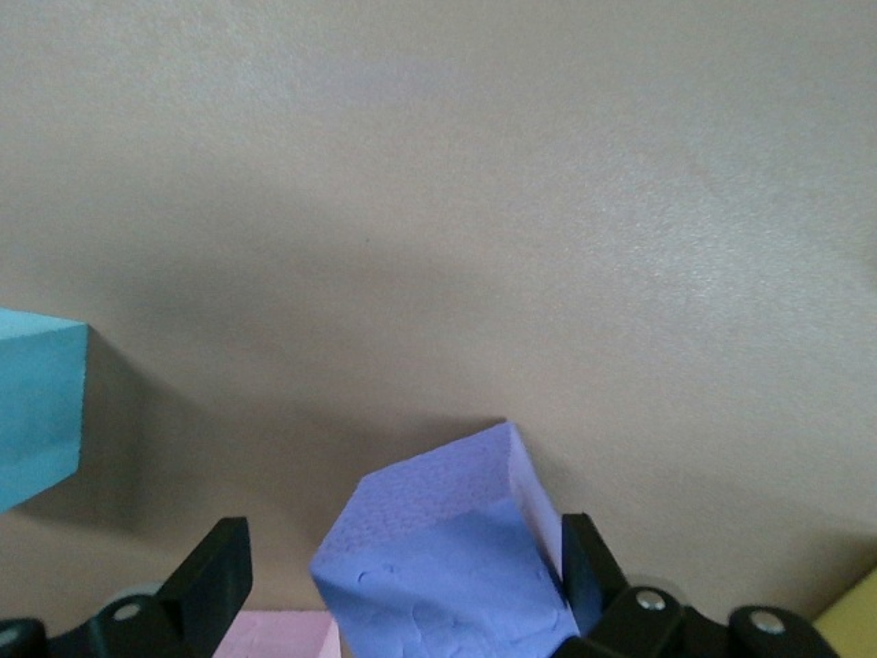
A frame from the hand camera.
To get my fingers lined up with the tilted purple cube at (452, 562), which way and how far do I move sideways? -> Estimate: 1.3 cm to the right.
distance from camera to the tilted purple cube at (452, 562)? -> Maybe 12.8 cm.
